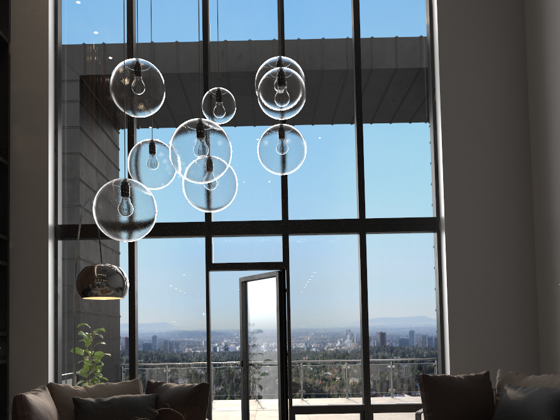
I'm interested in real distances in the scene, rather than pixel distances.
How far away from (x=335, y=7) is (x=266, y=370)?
167 inches

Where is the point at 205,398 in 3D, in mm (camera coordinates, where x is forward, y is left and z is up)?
(4010, 565, -1426)

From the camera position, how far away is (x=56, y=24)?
21.8 feet

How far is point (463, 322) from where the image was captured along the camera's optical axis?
5801mm

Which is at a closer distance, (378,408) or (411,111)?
(378,408)

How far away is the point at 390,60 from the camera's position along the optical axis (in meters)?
6.73

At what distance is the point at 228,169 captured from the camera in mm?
2386

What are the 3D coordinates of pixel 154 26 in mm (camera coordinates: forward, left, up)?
(6782, 1453, 2082)

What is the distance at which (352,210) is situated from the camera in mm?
6331

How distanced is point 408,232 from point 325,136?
1437 millimetres

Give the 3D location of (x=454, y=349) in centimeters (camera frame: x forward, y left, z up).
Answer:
(574, -186, -147)

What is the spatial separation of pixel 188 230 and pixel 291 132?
3672 millimetres

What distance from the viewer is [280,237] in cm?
625

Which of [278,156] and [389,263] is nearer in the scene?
[278,156]

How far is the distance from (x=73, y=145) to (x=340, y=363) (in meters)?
3.92

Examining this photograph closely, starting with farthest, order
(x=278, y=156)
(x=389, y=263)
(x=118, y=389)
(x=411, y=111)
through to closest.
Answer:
(x=411, y=111) → (x=389, y=263) → (x=118, y=389) → (x=278, y=156)

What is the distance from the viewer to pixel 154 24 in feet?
22.3

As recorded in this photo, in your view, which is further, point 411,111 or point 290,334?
point 411,111

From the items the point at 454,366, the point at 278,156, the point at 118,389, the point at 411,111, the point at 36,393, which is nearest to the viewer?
the point at 278,156

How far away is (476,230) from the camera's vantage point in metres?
6.03

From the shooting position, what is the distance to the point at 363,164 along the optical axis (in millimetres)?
6343

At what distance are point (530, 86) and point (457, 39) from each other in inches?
36.9

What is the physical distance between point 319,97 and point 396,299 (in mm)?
2467
